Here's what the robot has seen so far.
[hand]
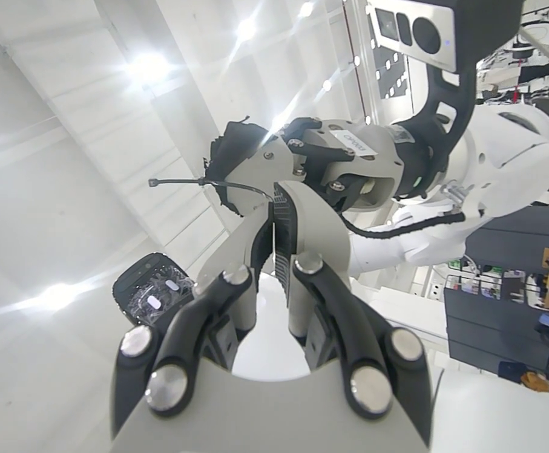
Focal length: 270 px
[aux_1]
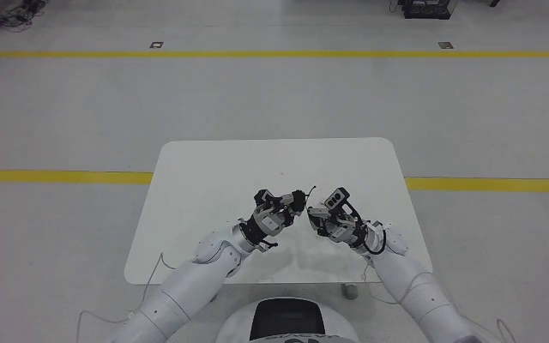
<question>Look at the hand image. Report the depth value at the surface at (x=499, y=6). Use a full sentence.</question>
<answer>The depth of the surface at (x=499, y=6) is 0.1 m.</answer>
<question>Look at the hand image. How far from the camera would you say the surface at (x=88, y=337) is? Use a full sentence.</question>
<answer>Measured from the camera, the surface at (x=88, y=337) is 2.9 m away.</answer>
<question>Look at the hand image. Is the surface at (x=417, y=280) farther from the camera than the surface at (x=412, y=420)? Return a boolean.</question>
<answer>true</answer>
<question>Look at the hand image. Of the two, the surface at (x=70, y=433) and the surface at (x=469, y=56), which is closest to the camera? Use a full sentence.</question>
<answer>From the camera's viewpoint, the closer of the surface at (x=70, y=433) and the surface at (x=469, y=56) is the surface at (x=469, y=56).</answer>
